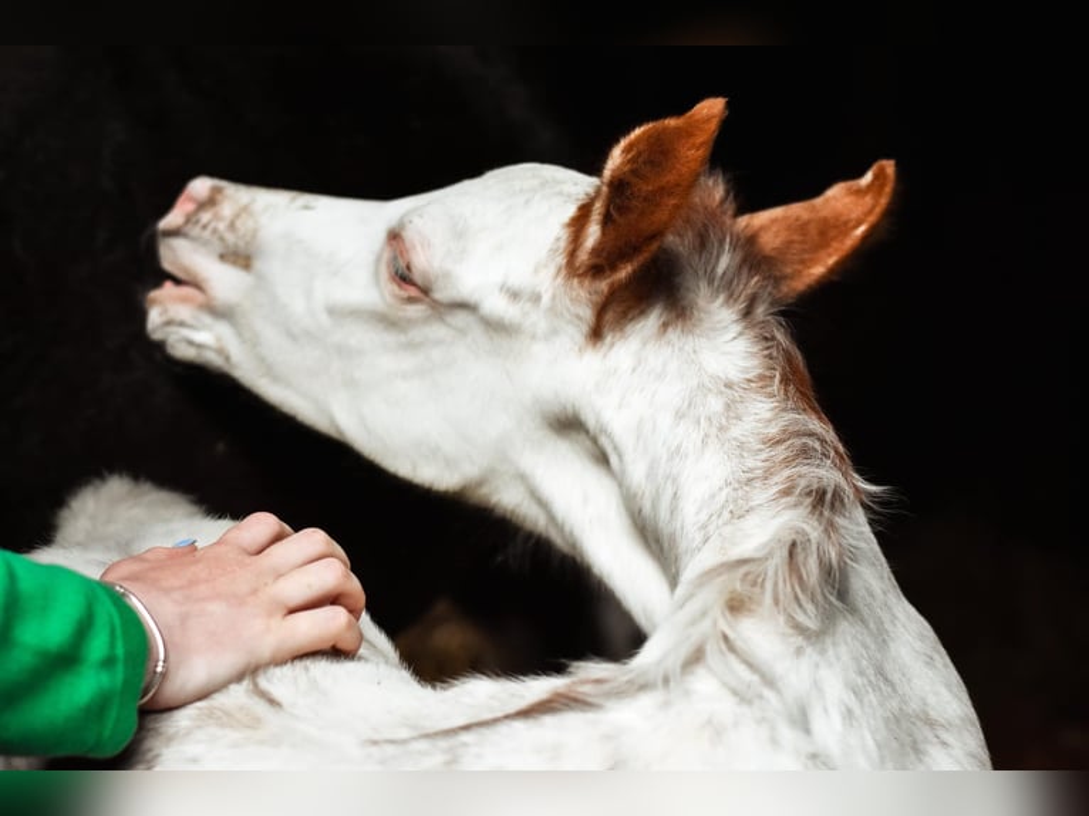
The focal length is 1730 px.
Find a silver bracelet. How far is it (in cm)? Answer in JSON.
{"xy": [154, 639], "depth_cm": 97.5}
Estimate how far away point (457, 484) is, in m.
1.416
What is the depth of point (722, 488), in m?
1.153
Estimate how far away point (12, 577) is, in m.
0.887
